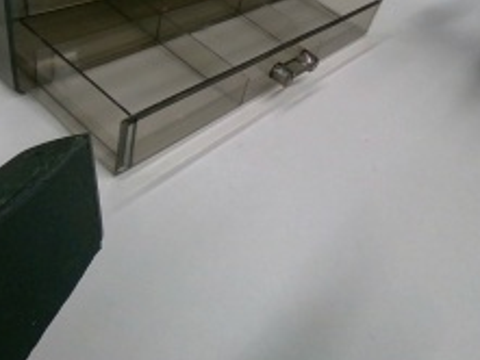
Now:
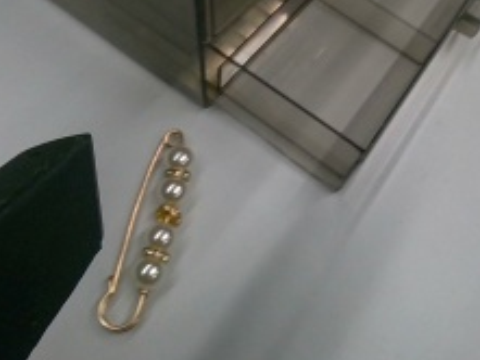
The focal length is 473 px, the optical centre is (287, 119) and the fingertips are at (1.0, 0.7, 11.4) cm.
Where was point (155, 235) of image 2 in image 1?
out of view
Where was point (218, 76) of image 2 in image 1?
[33, 62]
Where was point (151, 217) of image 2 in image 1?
out of view
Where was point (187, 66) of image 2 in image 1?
out of view
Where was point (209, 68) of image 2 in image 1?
[20, 44]
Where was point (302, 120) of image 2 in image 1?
[89, 91]
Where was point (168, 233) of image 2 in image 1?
out of view
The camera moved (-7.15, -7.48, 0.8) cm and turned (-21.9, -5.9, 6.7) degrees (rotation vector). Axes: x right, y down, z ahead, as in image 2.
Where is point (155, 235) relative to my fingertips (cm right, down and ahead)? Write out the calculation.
Match in image 1: out of view, so can't triangulate
Depth ≈ 16.5 cm
Right of the camera = (x − centre x) × depth / focal length = (155 − 287) × 16.5 / 473 = -4.6 cm
Down from the camera = (y − centre y) × depth / focal length = (235 − 119) × 16.5 / 473 = 4.0 cm
From the fingertips = (right, down, depth) − fingertips = (-4.6, 4.0, 16.5) − (1.0, 0.7, 11.4) = (-5.6, 3.3, 5.1) cm
Between the fingers? no
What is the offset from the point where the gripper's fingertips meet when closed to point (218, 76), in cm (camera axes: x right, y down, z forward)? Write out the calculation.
Match in image 1: (33, 62)
Lens distortion: small
Corrected for the turn = (33, 62) rotated by (21.9, 5.9, -6.7) degrees = (52, -100)
Shift in y = -100 − 76 = -176 px
Pixels from centre = -100 − 119 = -219 px
Depth = (focal length × move down − pixels from centre × move ahead) / shift = (473 × (-7.48) − (-219) × 0.8) / (-176) = (-3538.04 − (-175.2)) / (-176) = -3362.84 / (-176) = 19.1 cm
Right of the camera = (x − centre x) × depth / focal length = (218 − 287) × 19.1 / 473 = -2.8 cm
Down from the camera = (y − centre y) × depth / focal length = (76 − 119) × 19.1 / 473 = -1.7 cm
From the fingertips = (right, down, depth) − fingertips = (-2.8, -1.7, 19.1) − (1.0, 0.7, 11.4) = (-3.8, -2.4, 7.7) cm
Between the fingers? no
